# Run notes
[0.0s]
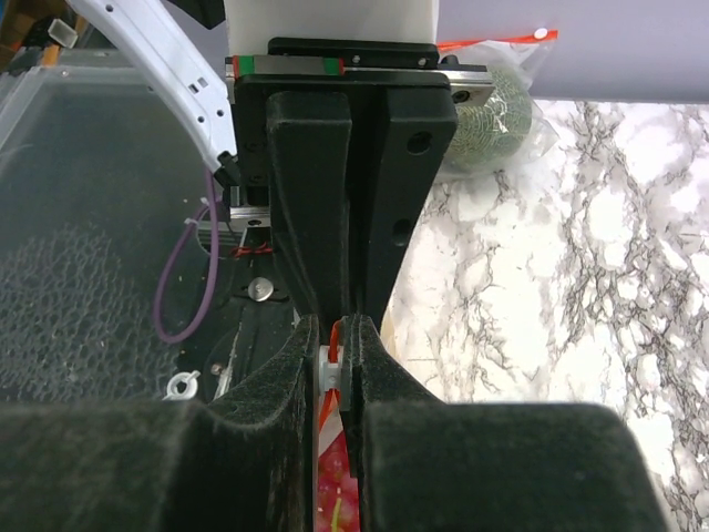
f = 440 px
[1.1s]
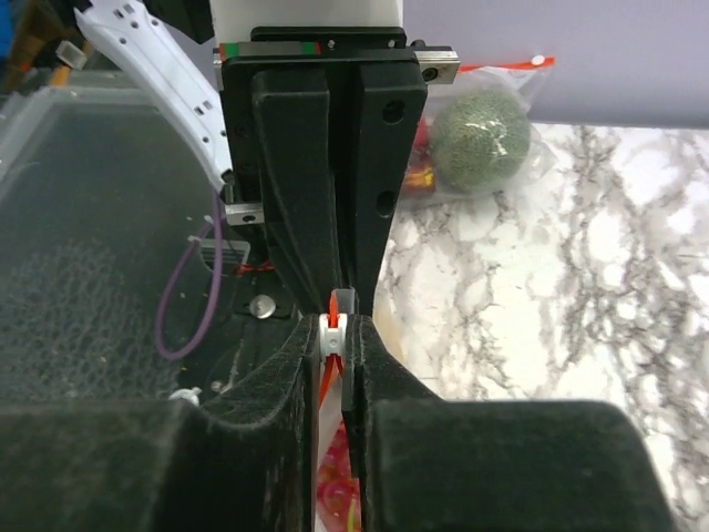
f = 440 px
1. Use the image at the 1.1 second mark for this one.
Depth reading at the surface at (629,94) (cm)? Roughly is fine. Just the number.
61
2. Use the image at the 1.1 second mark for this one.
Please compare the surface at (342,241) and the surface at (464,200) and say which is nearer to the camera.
surface at (342,241)
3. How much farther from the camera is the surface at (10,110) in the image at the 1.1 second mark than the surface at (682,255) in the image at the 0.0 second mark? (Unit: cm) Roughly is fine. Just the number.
24
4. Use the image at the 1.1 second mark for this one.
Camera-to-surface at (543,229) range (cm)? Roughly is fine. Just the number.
54
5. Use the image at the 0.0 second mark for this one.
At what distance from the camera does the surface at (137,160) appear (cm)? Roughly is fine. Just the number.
62
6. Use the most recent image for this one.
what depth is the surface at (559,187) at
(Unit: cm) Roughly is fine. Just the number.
57
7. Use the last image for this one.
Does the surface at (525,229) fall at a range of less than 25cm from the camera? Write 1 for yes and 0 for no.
0
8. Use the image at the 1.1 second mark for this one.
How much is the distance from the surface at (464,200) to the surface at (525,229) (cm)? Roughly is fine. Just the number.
9
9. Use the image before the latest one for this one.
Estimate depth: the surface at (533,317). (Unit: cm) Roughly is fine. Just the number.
47
